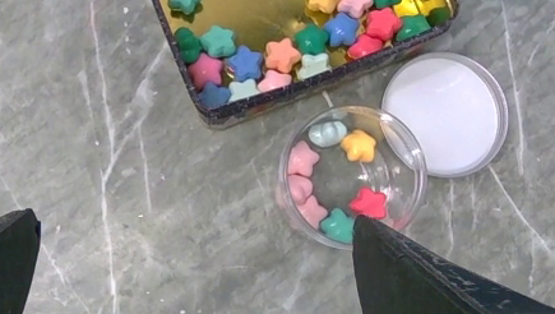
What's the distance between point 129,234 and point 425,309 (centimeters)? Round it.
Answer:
~29 centimetres
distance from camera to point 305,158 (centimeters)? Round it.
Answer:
~36 centimetres
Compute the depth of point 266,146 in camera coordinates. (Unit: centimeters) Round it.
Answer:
~38 centimetres
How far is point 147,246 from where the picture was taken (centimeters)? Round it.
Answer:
~36 centimetres
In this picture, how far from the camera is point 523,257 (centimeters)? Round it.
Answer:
~39 centimetres
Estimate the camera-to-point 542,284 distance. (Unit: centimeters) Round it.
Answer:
~38 centimetres
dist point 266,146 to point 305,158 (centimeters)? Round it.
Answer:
~3 centimetres
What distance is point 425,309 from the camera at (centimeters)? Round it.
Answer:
~10 centimetres
